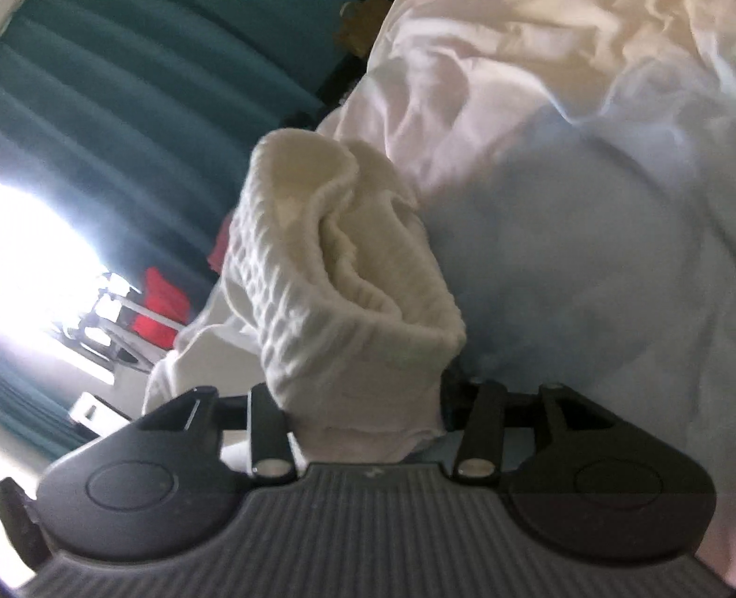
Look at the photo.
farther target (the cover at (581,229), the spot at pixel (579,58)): the spot at pixel (579,58)
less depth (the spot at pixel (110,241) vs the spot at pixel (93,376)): the spot at pixel (110,241)
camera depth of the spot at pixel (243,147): 51.1 inches
